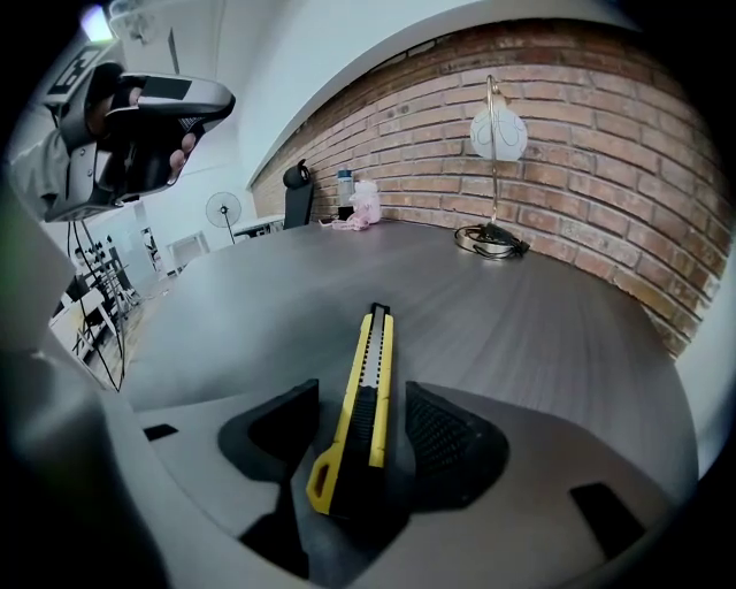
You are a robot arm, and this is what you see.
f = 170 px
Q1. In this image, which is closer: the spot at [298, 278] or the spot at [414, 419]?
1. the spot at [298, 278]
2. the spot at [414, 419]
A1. 2

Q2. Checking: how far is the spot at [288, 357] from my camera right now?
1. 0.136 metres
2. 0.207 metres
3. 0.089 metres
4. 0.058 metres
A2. 1

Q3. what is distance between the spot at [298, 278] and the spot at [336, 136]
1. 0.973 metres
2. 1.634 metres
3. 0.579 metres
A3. 1

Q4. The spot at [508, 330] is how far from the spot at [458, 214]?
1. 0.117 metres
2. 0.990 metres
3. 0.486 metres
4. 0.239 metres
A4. 3

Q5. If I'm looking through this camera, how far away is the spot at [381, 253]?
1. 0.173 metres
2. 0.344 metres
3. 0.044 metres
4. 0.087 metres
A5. 2

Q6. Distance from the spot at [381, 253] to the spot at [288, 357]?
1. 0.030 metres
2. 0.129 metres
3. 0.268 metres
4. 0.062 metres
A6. 3

